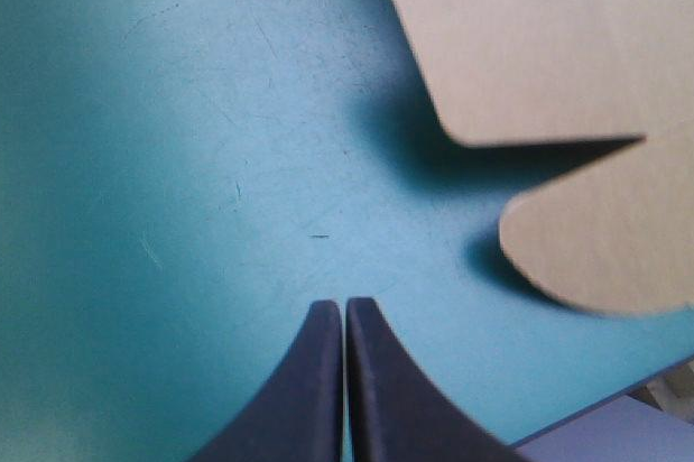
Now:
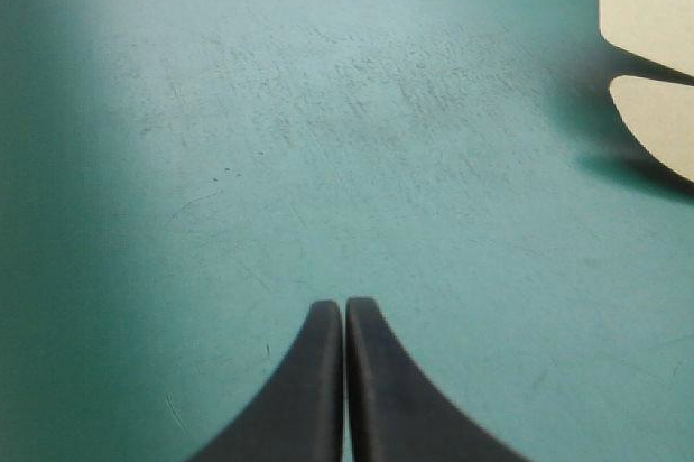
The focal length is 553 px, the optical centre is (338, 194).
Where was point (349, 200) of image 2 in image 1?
[322, 18]
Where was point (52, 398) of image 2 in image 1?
[27, 239]
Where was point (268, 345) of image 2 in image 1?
[238, 186]
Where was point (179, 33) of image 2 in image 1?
out of view
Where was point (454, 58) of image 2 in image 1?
out of view
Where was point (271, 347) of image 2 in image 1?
[241, 187]
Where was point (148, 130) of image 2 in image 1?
out of view
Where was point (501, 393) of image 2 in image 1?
[462, 230]
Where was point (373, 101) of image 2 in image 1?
out of view
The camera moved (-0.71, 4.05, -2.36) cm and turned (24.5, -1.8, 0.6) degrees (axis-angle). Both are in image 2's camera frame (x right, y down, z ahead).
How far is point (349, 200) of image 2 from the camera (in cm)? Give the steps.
Same point in image 1: (322, 18)
Lens distortion: small
With the camera's turn undone = (322, 18) rotated by (-24.5, 1.8, -0.6) degrees = (339, 261)
Disparity in y = 261 − 200 = 61 px
Pixels from centre = 261 − 194 = 67 px
Depth = (focal length × move down − pixels from centre × move ahead) / disparity = (553 × 4.05 − 67 × (-2.36)) / 61 = (2239.65 − (-158.12)) / 61 = 2397.77 / 61 = 39.3 cm
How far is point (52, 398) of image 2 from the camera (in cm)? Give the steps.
Same point in image 1: (27, 239)
Lens distortion: small
With the camera's turn undone = (27, 239) rotated by (-24.5, 1.8, -0.6) degrees = (10, 503)
Disparity in y = 503 − 398 = 105 px
Pixels from centre = 503 − 194 = 309 px
Depth = (focal length × move down − pixels from centre × move ahead) / disparity = (553 × 4.05 − 309 × (-2.36)) / 105 = (2239.65 − (-729.24)) / 105 = 2968.89 / 105 = 28.3 cm
